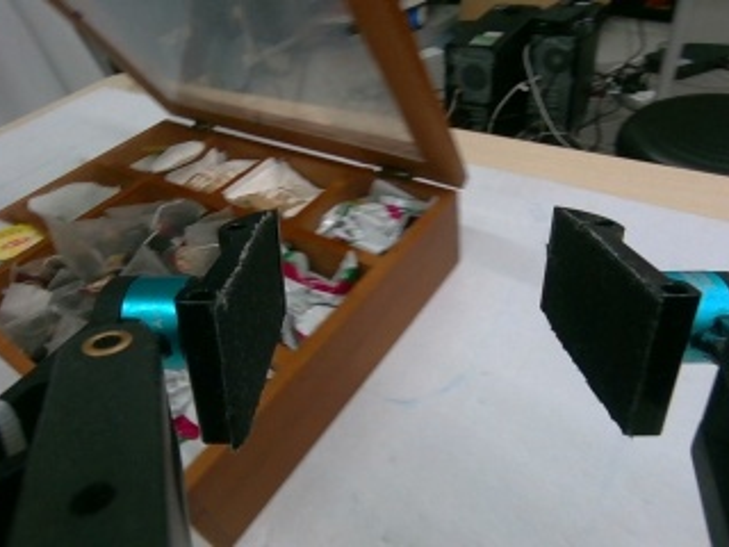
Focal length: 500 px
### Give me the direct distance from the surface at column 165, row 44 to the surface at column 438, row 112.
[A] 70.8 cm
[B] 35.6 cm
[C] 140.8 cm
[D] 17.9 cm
D

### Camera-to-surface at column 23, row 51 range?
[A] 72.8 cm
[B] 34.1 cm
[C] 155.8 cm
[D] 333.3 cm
C

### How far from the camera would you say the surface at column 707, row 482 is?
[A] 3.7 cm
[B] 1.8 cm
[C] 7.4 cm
C

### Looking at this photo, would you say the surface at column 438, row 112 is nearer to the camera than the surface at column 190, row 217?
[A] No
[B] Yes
B

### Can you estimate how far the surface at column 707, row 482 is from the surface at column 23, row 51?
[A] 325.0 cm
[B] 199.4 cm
B

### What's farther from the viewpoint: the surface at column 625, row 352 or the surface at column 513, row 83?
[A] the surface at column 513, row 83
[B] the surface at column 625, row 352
A

